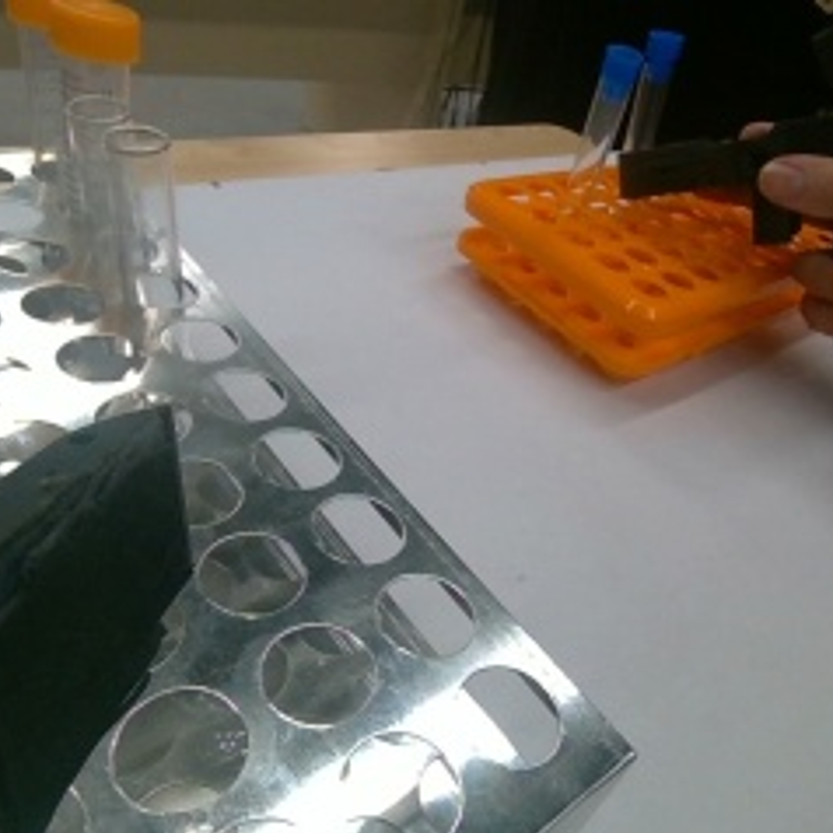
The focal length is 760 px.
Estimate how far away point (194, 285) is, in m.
0.20
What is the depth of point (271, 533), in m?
0.15
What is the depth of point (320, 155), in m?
0.53
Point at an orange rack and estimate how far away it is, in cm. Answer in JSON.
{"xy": [645, 278], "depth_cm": 34.1}
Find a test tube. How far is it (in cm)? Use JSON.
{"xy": [663, 47], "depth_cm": 36.0}
